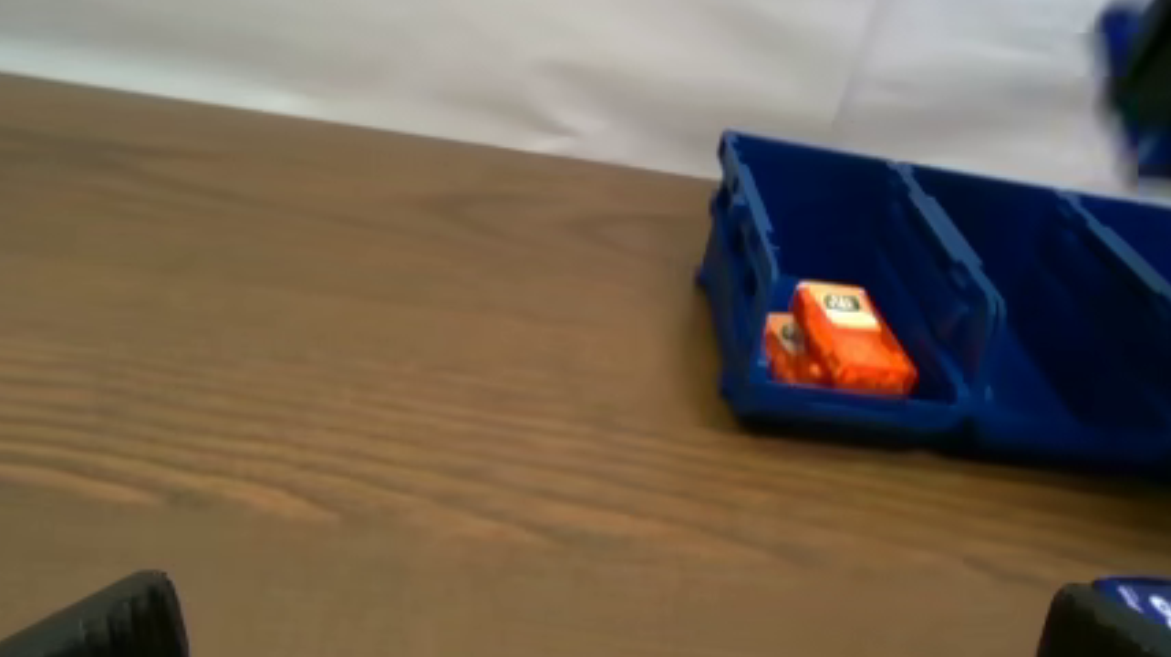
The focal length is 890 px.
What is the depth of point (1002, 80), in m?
0.580
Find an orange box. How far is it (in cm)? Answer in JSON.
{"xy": [852, 346], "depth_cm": 38.3}
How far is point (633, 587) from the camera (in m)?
0.312
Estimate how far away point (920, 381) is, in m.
0.402
